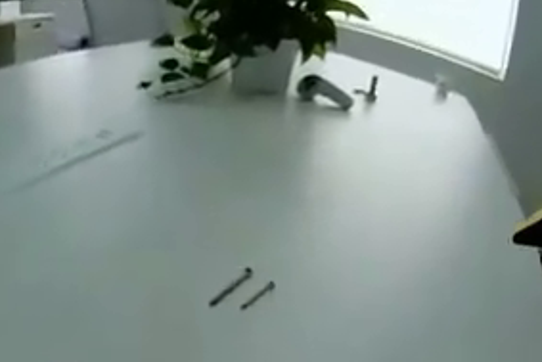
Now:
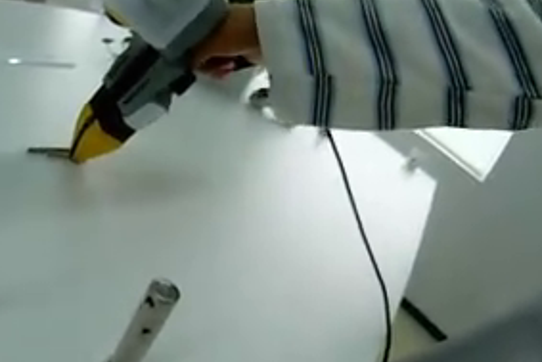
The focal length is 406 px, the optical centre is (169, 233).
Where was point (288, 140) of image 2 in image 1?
[363, 130]
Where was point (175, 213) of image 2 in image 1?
[380, 308]
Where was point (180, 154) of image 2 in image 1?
[323, 215]
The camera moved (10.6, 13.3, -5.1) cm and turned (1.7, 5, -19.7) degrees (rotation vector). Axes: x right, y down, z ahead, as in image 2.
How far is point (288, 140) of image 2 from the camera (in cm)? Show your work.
In image 1: (363, 130)
Lens distortion: too large to triangulate
Depth by eye ≈ 75.8 cm
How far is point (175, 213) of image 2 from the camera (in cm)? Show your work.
In image 1: (380, 308)
Lens distortion: too large to triangulate
Depth by eye ≈ 34.7 cm
